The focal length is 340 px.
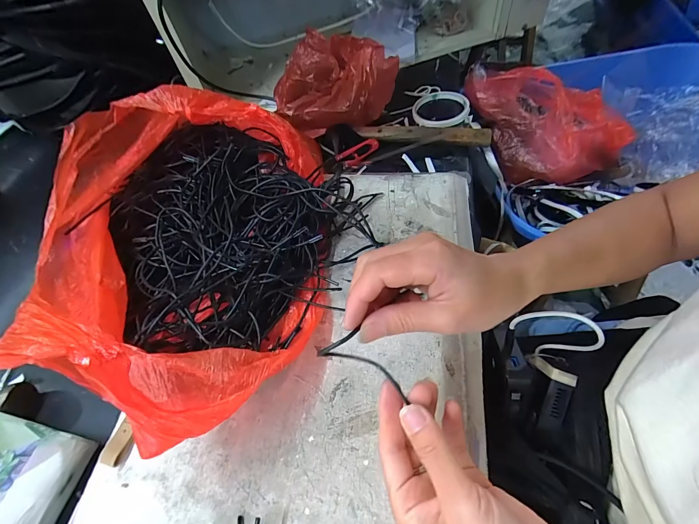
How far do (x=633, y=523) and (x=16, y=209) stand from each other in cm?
72.3

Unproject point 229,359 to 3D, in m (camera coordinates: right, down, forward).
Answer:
(-0.091, 0.074, 0.255)

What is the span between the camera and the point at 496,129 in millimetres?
642

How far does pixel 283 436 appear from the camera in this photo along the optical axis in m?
0.273

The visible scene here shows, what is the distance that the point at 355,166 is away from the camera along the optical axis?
0.485 meters

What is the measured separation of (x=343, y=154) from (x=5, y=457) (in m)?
0.446

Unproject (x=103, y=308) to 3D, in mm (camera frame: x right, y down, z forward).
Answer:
(-205, 38, 279)

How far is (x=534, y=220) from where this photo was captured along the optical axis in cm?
59.1

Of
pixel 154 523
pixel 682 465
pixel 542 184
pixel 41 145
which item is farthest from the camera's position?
pixel 542 184

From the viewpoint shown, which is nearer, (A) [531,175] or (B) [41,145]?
(B) [41,145]

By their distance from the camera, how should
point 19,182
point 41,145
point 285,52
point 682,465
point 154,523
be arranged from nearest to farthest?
1. point 682,465
2. point 154,523
3. point 19,182
4. point 41,145
5. point 285,52

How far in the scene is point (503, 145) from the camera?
0.636 m

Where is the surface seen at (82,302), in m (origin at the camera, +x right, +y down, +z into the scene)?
(-0.263, 0.040, 0.330)

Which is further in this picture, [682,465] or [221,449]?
[221,449]

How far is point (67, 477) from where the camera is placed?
0.914 ft

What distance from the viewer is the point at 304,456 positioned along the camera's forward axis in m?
0.263

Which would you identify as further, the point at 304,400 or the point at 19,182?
the point at 19,182

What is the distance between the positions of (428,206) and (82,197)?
392 millimetres

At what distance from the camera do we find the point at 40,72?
485 millimetres

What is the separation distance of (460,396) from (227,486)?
195 millimetres

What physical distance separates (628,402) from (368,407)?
19.1 centimetres

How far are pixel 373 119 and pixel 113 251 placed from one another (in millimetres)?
376

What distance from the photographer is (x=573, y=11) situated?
73.47 inches
